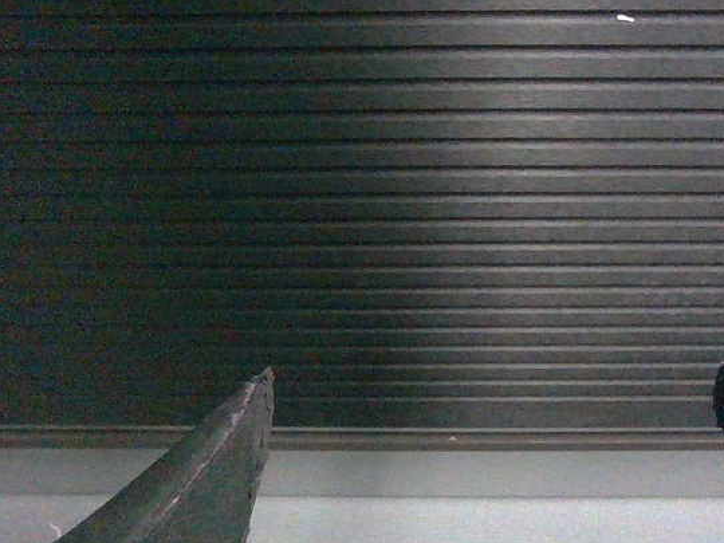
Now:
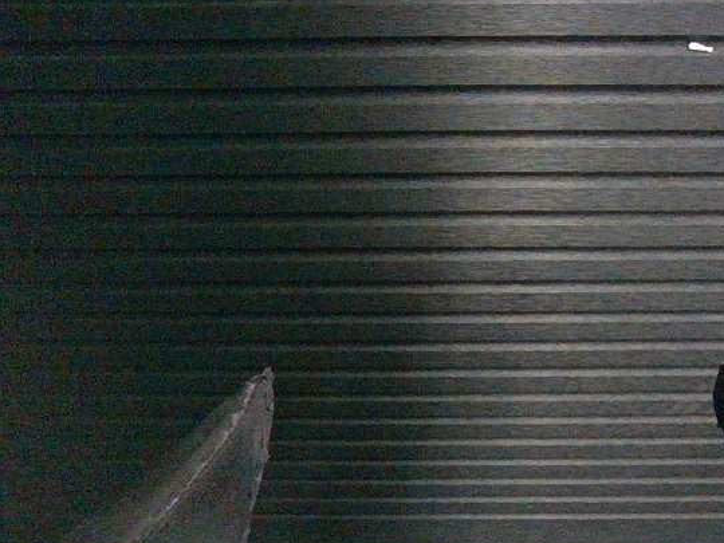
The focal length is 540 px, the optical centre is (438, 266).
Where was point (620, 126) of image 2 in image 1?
[558, 72]
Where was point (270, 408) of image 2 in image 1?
on the gripper
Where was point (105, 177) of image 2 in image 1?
[206, 113]
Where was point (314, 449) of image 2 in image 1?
[345, 329]
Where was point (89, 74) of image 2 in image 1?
[202, 40]
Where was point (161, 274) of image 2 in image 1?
[240, 185]
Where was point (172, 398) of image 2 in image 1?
[242, 285]
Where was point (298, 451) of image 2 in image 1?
[333, 330]
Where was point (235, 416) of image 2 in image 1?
on the gripper
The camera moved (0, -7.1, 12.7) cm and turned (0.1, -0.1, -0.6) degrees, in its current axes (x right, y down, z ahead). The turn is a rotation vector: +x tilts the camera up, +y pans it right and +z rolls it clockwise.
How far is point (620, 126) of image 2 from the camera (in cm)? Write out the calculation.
In image 1: (558, 72)
Lens distortion: small
Without the rotation = (558, 72) rotated by (-0.1, 0.1, 0.6) degrees = (561, 74)
Parallax in x = 561 - 620 = -59 px
Pixels from centre = 561 - 438 = 123 px
Depth = (focal length * move right - pixels from centre * move ahead) / parallax = (540 * 0 - 123 * 12.7) / (-59) = (0 - 1562.1) / (-59) = -1562.1 / (-59) = 26.5 cm
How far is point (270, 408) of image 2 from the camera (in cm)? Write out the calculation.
In image 1: it moves with the camera, so can't triangulate
Depth ~ 10.1 cm
